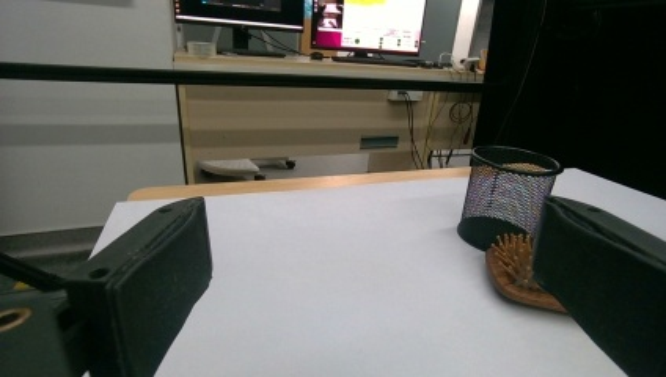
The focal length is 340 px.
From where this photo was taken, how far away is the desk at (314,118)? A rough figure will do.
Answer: About 1.6 metres
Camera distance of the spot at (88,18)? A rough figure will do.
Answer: About 1.1 metres
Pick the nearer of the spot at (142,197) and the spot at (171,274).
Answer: The spot at (171,274)
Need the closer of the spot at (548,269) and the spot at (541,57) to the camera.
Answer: The spot at (548,269)
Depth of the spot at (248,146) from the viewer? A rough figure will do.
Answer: About 1.5 metres
